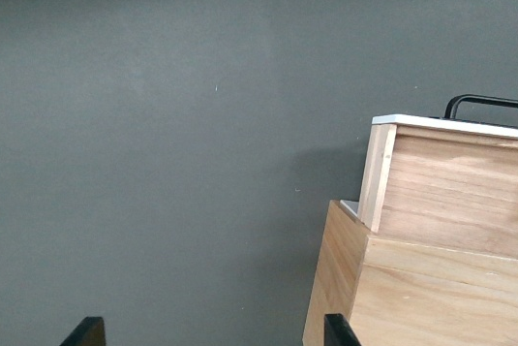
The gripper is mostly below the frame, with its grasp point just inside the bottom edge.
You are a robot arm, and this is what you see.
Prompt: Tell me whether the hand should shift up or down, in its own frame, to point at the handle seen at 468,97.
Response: The gripper should go up.

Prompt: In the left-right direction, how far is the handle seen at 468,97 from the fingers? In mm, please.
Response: Roughly 269 mm to the right.

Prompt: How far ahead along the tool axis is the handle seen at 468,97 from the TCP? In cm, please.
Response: 27 cm from the fingertips.

